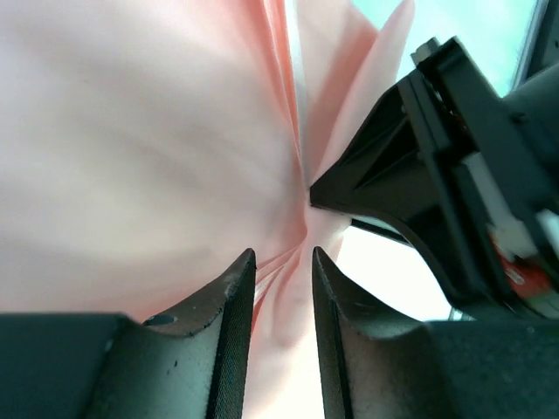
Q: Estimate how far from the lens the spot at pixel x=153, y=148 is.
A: about 160 millimetres
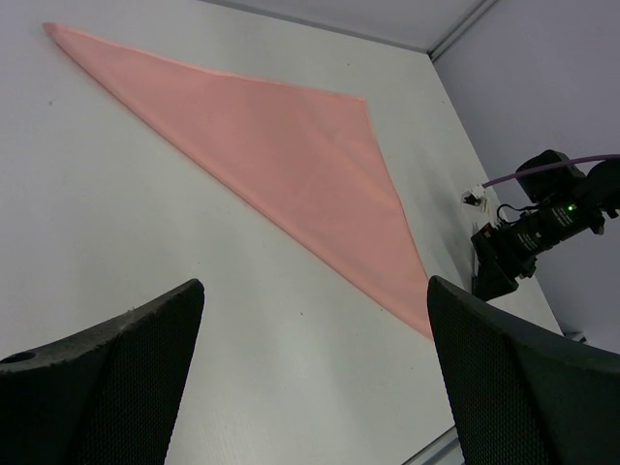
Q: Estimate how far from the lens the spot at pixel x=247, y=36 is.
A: about 601 millimetres
